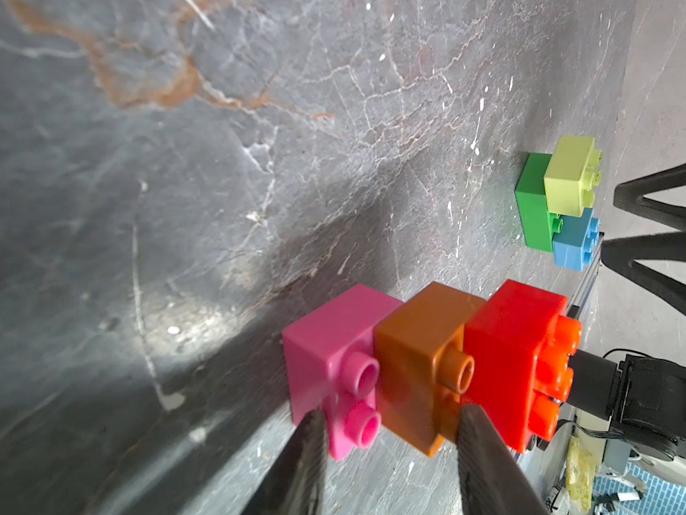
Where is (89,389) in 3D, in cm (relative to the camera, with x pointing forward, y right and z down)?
(7.3, -4.4, 2.2)

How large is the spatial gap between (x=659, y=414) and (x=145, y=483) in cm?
47.2

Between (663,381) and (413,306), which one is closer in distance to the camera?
(413,306)

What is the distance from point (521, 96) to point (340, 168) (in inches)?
5.84

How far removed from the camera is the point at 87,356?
7.1 centimetres

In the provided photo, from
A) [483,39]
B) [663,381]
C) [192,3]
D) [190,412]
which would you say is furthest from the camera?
[663,381]

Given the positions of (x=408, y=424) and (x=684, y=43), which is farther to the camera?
(x=684, y=43)

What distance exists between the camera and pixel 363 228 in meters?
0.116

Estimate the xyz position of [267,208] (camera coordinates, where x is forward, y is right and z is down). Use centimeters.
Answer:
(8.9, -1.7, -1.1)

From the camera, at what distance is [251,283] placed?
91 millimetres

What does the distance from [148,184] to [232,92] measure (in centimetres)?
2.4

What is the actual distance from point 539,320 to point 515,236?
156 millimetres

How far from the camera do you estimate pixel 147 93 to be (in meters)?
0.066

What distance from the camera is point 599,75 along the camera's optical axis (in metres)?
0.333

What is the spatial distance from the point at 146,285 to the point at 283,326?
0.121 feet

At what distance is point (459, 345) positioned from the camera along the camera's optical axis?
9.4 centimetres

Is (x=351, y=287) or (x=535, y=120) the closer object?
(x=351, y=287)

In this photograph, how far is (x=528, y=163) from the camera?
8.48 inches

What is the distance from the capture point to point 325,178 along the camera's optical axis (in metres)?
0.100

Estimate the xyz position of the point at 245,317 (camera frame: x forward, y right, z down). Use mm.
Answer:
(93, -23, 13)

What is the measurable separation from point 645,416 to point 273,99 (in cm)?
47.4

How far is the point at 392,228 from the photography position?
127 millimetres

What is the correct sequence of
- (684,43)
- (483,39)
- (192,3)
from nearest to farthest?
(192,3) < (483,39) < (684,43)
